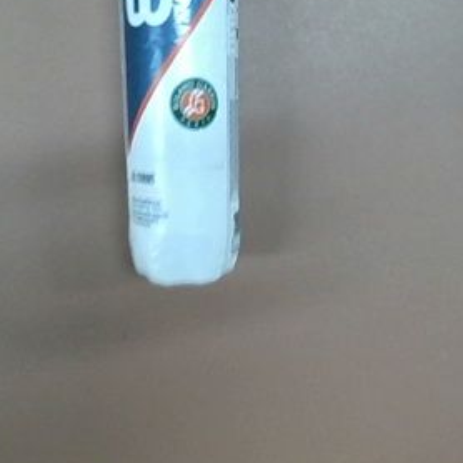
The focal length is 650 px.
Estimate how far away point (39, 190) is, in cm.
46.9
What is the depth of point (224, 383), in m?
0.517
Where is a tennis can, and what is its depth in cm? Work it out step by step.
Location: (179, 102)
Opposite edges: (125, 105), (237, 104)
Size in the image = √((237 - 125)² + (105 - 104)²) = 112 px
True size ≈ 6.8 cm
Distance = focal length × true size / size in the image = 650 × 6.8 / 112 = 39.5 cm
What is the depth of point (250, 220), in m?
0.479
